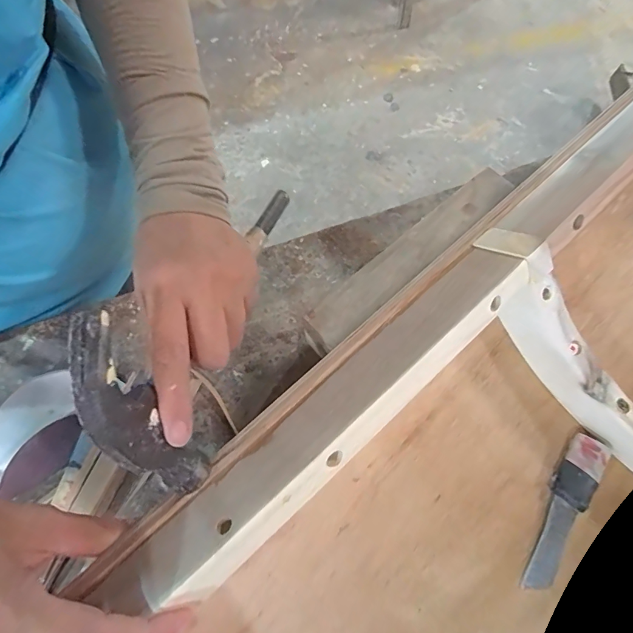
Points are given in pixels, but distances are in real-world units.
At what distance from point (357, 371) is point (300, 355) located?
127 mm

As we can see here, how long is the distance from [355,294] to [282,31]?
6.468 ft

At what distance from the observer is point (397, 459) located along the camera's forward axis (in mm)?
280

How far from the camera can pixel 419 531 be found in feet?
0.913

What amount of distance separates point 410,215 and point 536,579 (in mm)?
314

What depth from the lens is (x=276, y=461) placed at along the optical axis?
0.211 metres

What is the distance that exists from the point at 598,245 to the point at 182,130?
33.7 centimetres

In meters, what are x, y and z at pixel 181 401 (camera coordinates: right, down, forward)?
(-0.067, 0.043, 0.199)

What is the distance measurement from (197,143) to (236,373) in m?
0.187

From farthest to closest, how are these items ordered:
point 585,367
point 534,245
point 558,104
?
point 558,104
point 585,367
point 534,245

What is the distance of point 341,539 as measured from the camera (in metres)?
0.267

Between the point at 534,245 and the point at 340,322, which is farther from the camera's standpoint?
the point at 340,322

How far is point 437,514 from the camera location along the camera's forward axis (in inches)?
11.10

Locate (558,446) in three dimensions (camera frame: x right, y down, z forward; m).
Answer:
(0.185, 0.099, 0.302)

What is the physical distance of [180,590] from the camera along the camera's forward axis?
0.603 feet

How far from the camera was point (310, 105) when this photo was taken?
1606mm

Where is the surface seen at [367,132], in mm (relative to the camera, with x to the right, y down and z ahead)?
(201, -727, 1570)

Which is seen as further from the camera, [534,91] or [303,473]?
[534,91]

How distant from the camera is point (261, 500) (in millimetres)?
197

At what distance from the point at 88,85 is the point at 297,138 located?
138.1cm

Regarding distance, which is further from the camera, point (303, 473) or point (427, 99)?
point (427, 99)

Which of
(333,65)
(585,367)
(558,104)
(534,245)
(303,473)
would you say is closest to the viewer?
(303,473)

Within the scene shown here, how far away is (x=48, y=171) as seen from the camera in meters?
0.268
